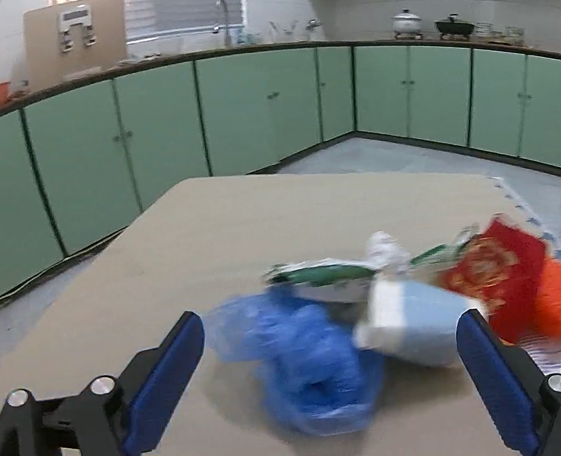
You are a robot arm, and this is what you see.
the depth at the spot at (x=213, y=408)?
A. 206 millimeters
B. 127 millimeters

A. 206 millimeters

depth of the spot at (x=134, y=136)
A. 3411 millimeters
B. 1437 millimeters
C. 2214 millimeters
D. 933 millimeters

B. 1437 millimeters

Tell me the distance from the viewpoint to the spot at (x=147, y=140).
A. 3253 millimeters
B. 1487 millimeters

B. 1487 millimeters

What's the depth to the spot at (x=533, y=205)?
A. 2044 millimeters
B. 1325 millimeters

B. 1325 millimeters

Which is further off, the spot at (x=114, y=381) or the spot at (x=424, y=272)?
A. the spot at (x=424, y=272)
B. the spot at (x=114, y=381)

A. the spot at (x=424, y=272)

